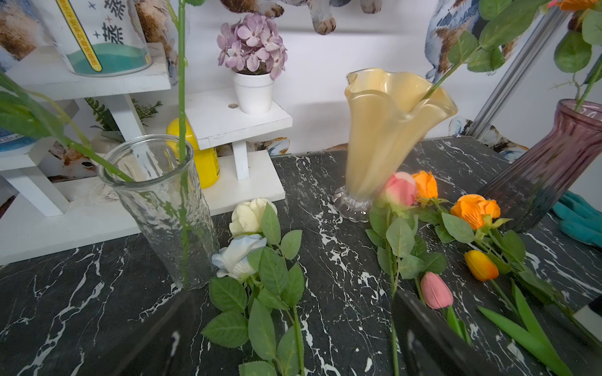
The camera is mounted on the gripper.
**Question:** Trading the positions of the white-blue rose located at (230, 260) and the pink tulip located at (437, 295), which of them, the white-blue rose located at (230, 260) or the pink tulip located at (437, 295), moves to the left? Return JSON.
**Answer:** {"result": "the pink tulip"}

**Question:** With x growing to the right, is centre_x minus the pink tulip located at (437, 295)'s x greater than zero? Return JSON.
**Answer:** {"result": "no"}

